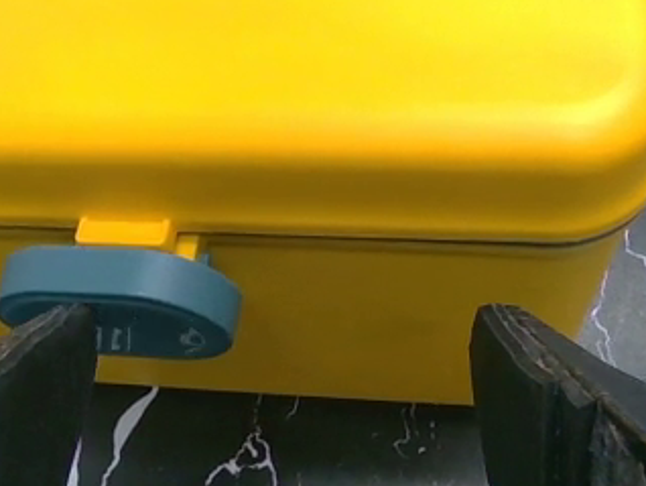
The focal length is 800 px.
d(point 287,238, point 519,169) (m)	0.049
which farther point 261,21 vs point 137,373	point 137,373
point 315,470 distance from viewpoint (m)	0.266
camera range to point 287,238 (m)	0.164
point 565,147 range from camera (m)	0.138
